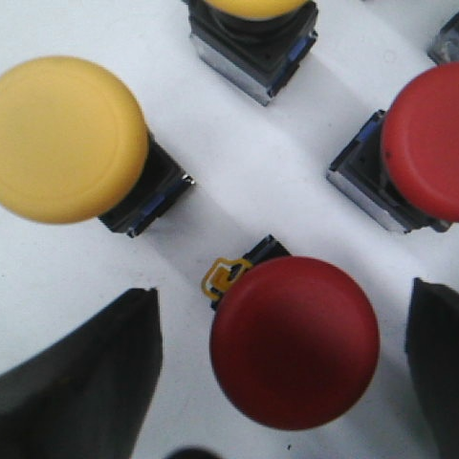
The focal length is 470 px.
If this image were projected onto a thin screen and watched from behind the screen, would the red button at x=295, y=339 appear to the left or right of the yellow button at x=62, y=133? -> Left.
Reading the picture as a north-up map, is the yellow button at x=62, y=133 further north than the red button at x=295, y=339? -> Yes.
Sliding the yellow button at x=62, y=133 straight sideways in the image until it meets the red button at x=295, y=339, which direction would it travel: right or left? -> Right.
